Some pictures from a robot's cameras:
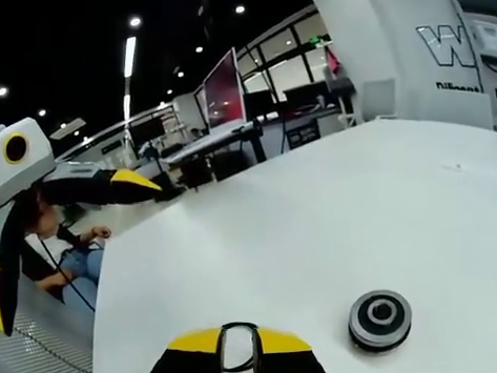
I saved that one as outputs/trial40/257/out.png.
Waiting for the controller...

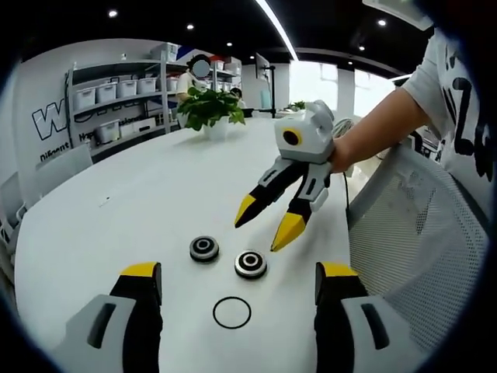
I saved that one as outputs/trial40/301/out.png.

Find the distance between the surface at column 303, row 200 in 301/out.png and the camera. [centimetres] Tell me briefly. Around 18.5 cm.
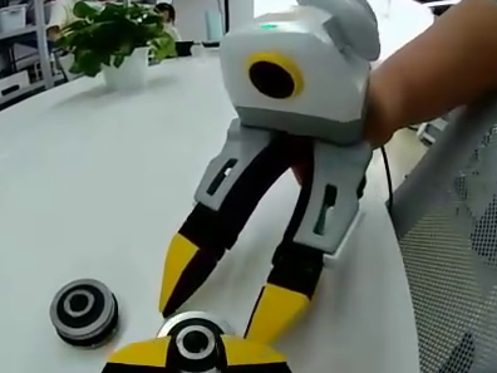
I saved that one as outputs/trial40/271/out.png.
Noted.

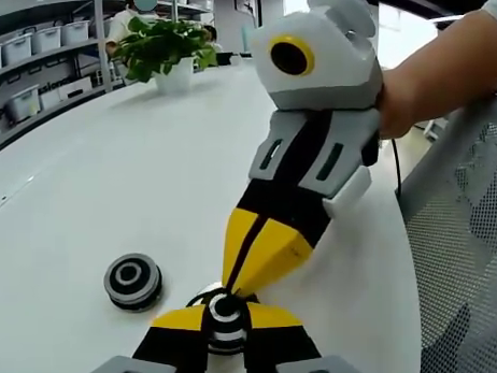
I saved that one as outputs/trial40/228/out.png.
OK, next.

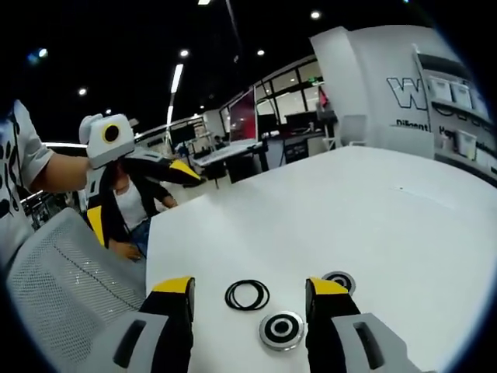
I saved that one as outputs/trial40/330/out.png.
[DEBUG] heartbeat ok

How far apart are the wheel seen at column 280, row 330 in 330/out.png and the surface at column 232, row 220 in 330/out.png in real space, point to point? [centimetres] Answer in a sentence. It comes to 26.3 cm.
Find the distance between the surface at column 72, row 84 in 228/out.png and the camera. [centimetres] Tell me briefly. About 167.6 cm from the camera.
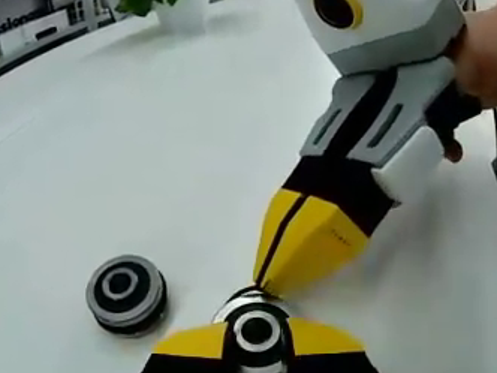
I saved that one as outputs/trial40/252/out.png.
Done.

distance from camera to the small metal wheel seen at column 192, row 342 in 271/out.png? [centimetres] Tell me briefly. Estimated at 11.4 cm.
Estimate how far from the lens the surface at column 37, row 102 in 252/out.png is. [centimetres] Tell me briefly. Around 44.1 cm.
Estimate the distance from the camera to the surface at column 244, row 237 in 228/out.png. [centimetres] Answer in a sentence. I'd estimate 12.4 cm.
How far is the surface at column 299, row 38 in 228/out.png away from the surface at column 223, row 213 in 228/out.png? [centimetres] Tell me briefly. roughly 16.3 cm
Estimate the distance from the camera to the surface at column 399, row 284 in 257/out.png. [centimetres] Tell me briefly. Roughly 13.3 cm.
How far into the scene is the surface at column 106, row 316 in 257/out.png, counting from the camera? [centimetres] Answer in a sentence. It's roughly 18.6 cm from the lens.
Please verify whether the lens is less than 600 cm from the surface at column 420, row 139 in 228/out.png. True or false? True.
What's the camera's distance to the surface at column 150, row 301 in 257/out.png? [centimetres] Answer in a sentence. I'd say 20.1 cm.
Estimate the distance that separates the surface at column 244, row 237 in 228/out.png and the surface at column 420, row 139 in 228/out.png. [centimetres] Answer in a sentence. My estimate is 348.6 cm.
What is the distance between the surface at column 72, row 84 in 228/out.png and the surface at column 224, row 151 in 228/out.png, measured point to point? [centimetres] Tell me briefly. 247.3 cm
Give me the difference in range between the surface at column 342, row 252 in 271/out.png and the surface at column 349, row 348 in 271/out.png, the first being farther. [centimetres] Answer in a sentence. That's about 7.0 cm.
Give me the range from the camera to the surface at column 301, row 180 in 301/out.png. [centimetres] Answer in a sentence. It's 42.7 cm away.
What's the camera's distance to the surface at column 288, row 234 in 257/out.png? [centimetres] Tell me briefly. About 25.2 cm.
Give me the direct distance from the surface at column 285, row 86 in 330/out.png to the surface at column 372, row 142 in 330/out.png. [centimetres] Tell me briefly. Straight line: 276.2 cm.
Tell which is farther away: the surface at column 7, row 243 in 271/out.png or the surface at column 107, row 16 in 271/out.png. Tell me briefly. The surface at column 107, row 16 in 271/out.png, I'd say.
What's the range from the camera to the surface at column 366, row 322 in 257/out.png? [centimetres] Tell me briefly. 9.9 cm from the camera.
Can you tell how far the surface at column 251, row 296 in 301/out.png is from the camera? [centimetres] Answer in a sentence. I'd estimate 17.2 cm.
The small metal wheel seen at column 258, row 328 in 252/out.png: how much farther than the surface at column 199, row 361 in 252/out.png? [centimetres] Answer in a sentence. The small metal wheel seen at column 258, row 328 in 252/out.png is farther by 4.2 cm.
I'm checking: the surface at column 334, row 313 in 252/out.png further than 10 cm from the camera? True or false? True.
